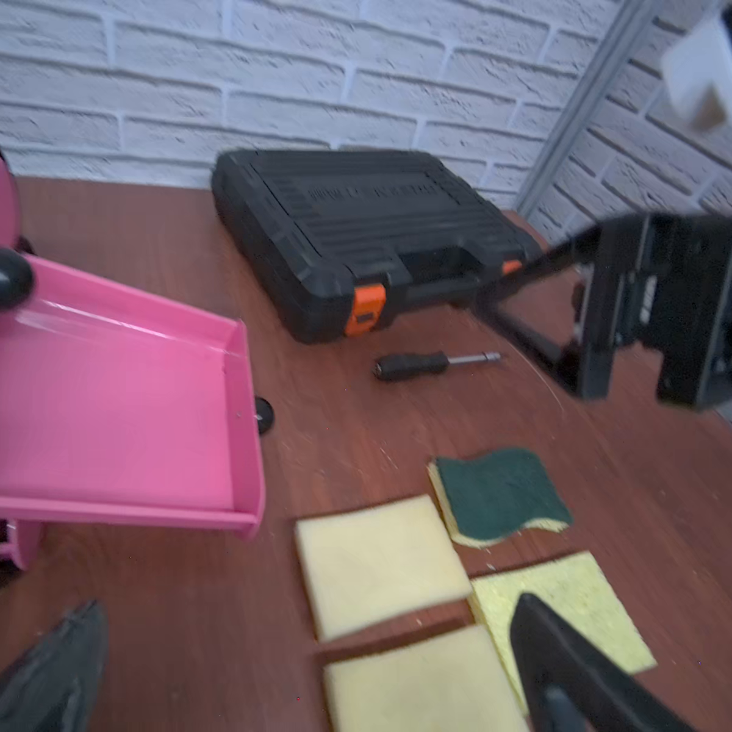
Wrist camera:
- If the pale yellow sponge at x=380, y=562 is ranked as less distant from the camera than the screwdriver at x=396, y=367, is that ranking correct or wrong?
= correct
- If you scatter-plot the objects' pixel coordinates on matplotlib's default y-up axes without inverting them, which of the pale yellow sponge at x=380, y=562 or the screwdriver at x=396, y=367 is plotted higher?
= the pale yellow sponge
- Adding atmospheric haze in post, where far objects fade toward gray, which of the screwdriver at x=396, y=367 or the pale yellow sponge at x=380, y=562 would keep more of its original color?
= the pale yellow sponge
- If this photo were mirrored horizontally, on which side of the pale yellow sponge at x=380, y=562 would the gripper appear, right or left?
= right
